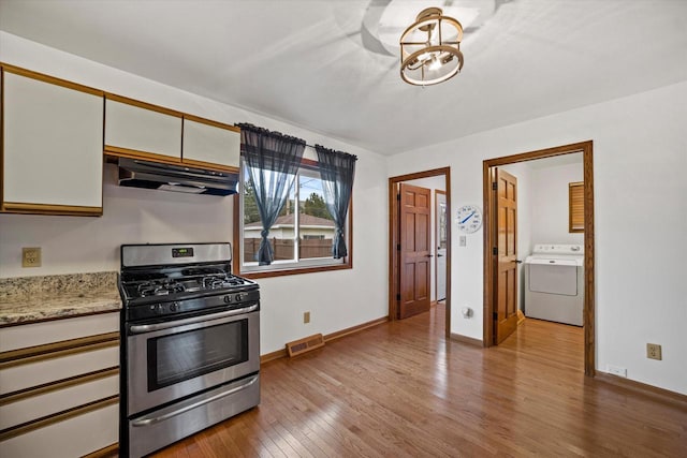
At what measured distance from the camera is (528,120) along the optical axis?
3133mm

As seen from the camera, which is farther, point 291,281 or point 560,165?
point 560,165

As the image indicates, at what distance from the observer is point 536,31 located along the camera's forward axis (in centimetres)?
176

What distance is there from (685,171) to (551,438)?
225cm

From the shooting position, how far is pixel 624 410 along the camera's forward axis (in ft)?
7.27

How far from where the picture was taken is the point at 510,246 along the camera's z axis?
388 cm

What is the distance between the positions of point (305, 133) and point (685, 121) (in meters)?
3.26

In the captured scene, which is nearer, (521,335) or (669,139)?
(669,139)

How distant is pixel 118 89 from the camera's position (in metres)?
2.22

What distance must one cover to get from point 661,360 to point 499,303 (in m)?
1.33

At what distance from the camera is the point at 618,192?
2.61m

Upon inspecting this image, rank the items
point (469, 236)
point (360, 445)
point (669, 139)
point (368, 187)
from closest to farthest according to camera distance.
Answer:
point (360, 445) < point (669, 139) < point (469, 236) < point (368, 187)

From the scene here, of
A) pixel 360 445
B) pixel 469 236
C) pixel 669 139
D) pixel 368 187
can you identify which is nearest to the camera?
pixel 360 445

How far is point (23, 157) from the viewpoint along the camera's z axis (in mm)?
1654

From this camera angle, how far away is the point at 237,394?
7.00 ft

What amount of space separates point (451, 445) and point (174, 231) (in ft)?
8.22

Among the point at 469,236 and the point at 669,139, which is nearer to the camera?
the point at 669,139

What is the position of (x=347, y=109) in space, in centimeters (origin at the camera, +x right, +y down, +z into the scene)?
(4, -113, 287)

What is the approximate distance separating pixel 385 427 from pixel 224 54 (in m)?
2.71

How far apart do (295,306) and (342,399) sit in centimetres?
118

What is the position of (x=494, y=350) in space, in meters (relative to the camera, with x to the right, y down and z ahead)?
(1.67, 1.34, 3.34)

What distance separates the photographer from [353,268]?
3990mm

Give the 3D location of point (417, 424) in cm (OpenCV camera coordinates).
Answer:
(50, 133, 205)
